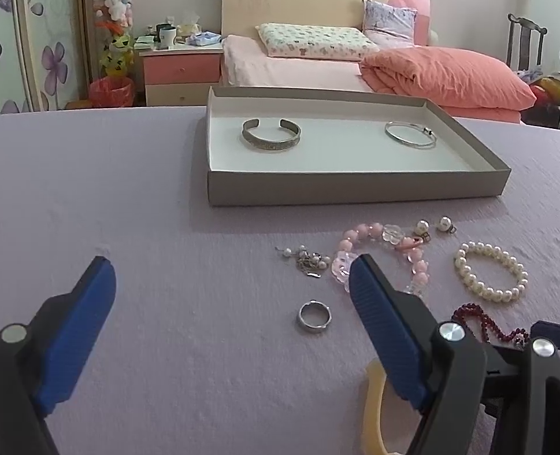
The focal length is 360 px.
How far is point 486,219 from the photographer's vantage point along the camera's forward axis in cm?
31.9

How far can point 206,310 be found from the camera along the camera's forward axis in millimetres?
217

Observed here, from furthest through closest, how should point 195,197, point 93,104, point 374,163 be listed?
point 93,104
point 374,163
point 195,197

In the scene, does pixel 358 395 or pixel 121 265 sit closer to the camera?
pixel 358 395

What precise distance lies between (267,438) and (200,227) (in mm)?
169

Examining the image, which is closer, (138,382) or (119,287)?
(138,382)

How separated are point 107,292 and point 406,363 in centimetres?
8.7

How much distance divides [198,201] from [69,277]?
0.417 ft

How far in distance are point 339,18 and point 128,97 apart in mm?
1416

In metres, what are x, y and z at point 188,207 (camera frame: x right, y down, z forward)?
(-0.076, -0.016, 0.290)

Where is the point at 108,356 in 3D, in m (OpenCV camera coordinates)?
(-0.095, 0.079, 0.180)

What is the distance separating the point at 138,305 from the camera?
0.692 feet

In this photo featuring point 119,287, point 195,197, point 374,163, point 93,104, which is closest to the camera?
point 119,287

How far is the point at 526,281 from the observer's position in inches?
9.69

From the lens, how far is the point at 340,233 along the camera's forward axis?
28.6 cm

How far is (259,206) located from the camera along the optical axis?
11.88 inches

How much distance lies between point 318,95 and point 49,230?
366 mm

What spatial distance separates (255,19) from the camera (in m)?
1.88

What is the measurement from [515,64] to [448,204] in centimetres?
273.0

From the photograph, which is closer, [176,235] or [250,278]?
[250,278]

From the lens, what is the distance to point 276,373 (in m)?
0.19

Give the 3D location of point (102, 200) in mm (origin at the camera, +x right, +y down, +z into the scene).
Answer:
(-155, -20, 283)

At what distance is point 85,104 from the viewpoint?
1.57 meters
